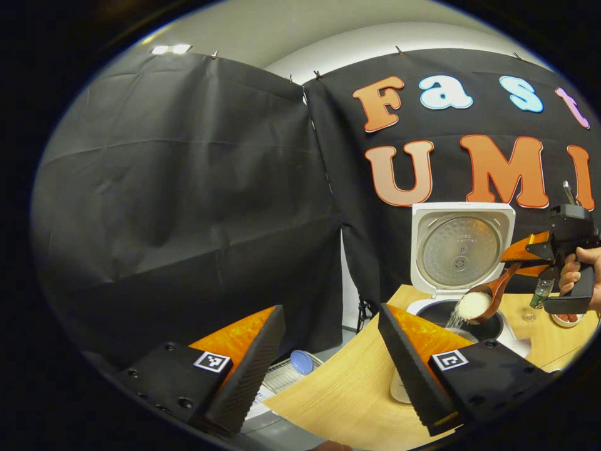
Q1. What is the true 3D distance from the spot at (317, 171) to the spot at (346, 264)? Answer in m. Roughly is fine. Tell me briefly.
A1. The distance from the spot at (317, 171) to the spot at (346, 264) is 0.64 m.

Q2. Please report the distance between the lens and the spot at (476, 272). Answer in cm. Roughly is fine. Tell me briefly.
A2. From where the picture was taken, the spot at (476, 272) is about 32 cm away.

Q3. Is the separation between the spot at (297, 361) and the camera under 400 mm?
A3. Nope

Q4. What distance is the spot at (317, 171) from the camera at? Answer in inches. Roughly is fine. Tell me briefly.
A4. Seen from the camera, the spot at (317, 171) lies at a depth of 41 in.

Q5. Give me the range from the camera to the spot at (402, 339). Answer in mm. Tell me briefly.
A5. Relative to the camera, the spot at (402, 339) sits at a depth of 83 mm.

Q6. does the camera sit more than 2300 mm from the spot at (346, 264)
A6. Nope

